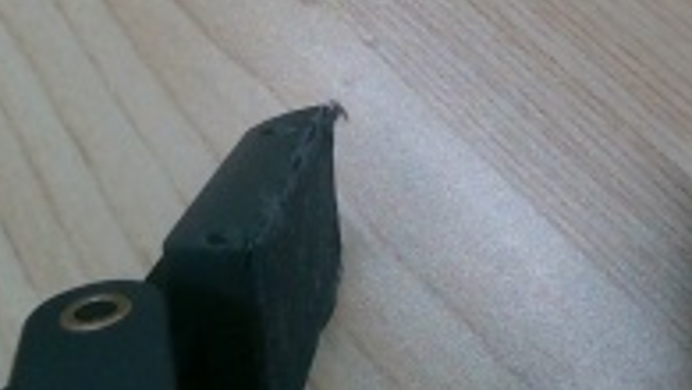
- Need depth of the spot at [629, 154] from the camera. (Unit: centimetres)
= 11.2
- Range to the spot at [537, 186] (centimetres)?
= 11.2
- Of the spot at [406, 171] and the spot at [154, 317], which is a longer way from the camera?
= spot at [406, 171]
- i need the depth for the spot at [651, 242]
(Unit: centimetres)
= 10.5
